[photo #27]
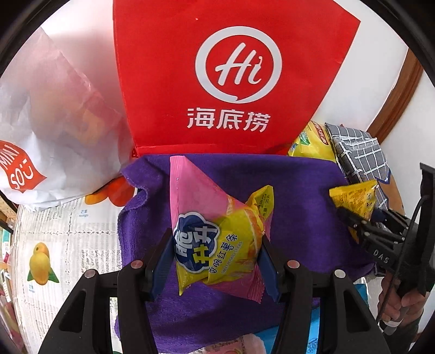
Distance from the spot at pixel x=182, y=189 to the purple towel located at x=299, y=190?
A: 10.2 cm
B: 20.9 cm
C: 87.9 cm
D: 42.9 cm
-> B
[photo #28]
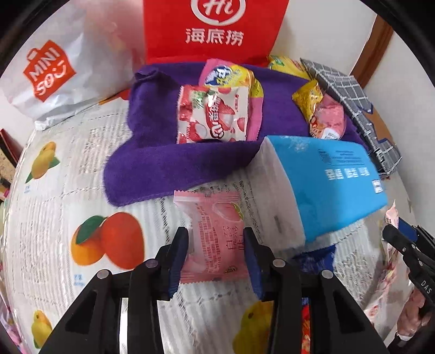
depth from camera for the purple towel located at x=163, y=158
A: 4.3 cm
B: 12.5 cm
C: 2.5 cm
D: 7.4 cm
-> B
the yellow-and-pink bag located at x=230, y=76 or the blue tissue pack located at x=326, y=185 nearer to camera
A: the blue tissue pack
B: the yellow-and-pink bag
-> A
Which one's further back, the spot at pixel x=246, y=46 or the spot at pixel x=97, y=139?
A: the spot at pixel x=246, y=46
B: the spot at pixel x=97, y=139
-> A
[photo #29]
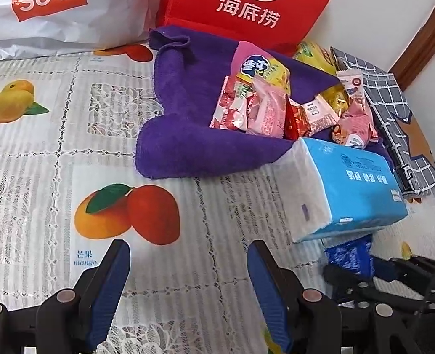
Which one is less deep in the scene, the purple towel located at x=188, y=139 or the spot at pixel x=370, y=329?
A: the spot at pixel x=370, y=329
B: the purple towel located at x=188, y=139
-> A
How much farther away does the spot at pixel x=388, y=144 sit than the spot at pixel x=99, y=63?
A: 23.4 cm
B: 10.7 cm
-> B
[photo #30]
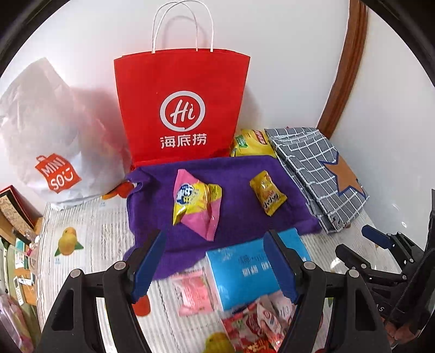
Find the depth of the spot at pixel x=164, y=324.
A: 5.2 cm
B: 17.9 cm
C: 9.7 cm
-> B
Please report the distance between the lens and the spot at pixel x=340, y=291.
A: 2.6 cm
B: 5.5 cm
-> B
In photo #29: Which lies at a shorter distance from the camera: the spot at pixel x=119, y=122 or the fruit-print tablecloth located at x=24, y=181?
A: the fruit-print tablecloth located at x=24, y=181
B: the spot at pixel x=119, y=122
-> A
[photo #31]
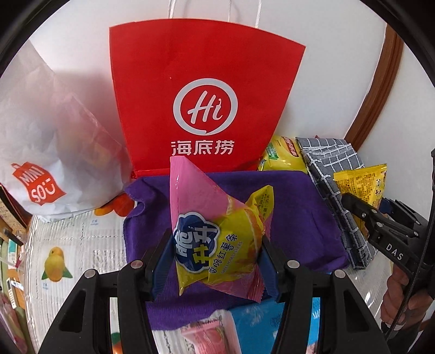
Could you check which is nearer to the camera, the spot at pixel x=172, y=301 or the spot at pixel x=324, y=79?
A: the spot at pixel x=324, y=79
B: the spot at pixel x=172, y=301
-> B
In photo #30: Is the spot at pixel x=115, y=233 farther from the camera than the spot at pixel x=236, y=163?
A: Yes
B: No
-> B
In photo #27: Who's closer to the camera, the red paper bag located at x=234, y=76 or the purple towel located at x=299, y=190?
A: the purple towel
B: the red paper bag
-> B
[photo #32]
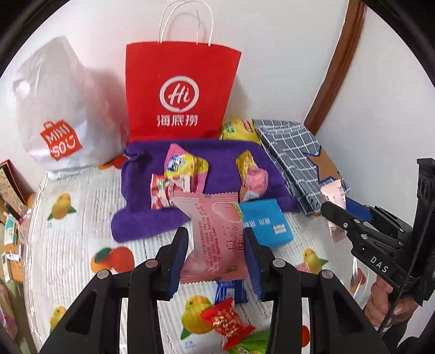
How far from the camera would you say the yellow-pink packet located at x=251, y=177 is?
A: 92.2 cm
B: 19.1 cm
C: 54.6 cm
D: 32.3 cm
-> D
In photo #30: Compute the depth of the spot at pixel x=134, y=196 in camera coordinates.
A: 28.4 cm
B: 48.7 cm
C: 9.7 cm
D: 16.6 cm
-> A
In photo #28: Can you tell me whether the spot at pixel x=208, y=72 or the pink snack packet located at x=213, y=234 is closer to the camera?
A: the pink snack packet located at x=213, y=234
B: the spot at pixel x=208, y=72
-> A
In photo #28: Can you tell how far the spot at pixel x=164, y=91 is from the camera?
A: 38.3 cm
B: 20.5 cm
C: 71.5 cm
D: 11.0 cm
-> B
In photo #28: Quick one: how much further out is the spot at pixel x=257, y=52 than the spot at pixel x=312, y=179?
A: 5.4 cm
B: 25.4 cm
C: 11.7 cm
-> C
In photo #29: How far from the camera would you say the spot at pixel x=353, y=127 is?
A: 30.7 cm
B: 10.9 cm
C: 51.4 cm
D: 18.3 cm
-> A
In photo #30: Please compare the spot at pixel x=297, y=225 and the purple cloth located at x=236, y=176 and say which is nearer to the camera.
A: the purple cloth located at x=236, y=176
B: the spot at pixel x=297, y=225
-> B
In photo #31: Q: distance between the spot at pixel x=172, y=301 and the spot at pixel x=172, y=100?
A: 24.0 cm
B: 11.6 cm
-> A
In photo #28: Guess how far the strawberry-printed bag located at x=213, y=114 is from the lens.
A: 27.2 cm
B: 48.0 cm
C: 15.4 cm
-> C
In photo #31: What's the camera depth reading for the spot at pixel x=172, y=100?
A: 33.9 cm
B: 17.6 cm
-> B
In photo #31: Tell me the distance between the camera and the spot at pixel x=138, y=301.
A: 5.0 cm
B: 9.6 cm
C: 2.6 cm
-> A
